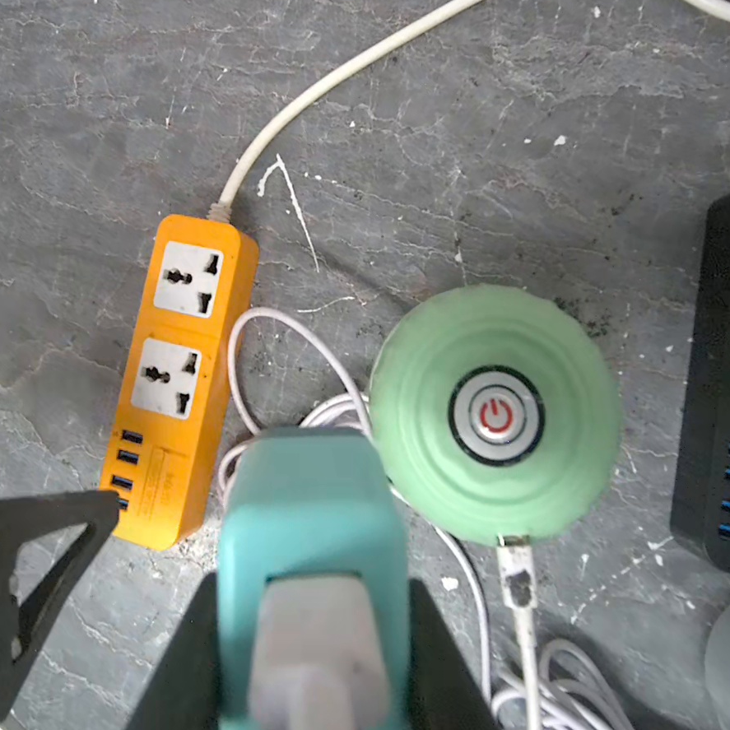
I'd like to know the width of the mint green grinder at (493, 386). 7.9 cm
